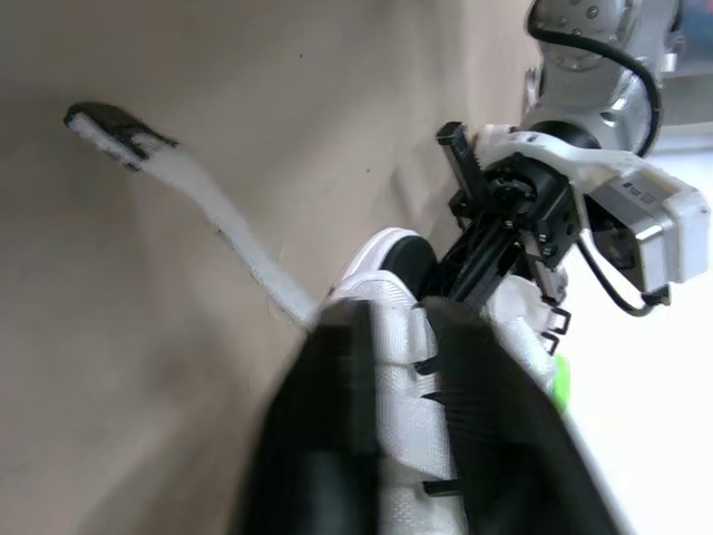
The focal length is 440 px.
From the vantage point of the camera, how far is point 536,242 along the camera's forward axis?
209mm

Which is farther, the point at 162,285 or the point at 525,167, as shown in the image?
the point at 525,167

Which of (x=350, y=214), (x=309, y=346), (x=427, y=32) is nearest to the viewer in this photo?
(x=309, y=346)

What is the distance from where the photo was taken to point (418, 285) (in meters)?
0.206

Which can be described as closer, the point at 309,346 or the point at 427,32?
the point at 309,346

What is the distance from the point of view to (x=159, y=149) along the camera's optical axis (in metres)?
0.095

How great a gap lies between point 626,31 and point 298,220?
0.600 feet

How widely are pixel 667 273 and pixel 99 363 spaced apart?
0.201 meters

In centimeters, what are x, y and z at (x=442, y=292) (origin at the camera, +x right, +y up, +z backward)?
(4.1, -1.0, -21.7)

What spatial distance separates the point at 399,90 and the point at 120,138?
0.162 metres

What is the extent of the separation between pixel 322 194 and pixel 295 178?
0.018 meters

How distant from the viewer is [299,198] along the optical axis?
0.513ft

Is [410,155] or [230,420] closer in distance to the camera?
[230,420]

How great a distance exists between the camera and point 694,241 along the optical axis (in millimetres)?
166

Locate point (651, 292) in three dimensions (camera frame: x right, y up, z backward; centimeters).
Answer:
(12.5, -0.9, -18.6)

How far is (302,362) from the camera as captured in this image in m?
0.075

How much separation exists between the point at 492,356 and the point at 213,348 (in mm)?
83

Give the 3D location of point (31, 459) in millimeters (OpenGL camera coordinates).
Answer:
(-66, -38, -87)

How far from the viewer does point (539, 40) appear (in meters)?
0.234

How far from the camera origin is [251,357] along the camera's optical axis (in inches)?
5.53

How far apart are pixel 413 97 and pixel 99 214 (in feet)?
0.600

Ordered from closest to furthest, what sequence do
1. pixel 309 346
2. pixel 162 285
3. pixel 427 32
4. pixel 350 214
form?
pixel 309 346 → pixel 162 285 → pixel 350 214 → pixel 427 32

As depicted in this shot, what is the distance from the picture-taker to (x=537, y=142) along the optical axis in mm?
214
